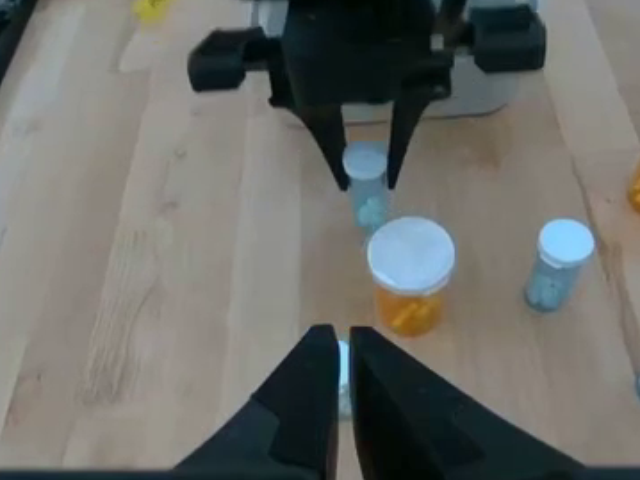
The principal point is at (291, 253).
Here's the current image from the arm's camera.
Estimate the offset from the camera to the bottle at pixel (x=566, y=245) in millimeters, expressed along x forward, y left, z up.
(294, -140, 4)
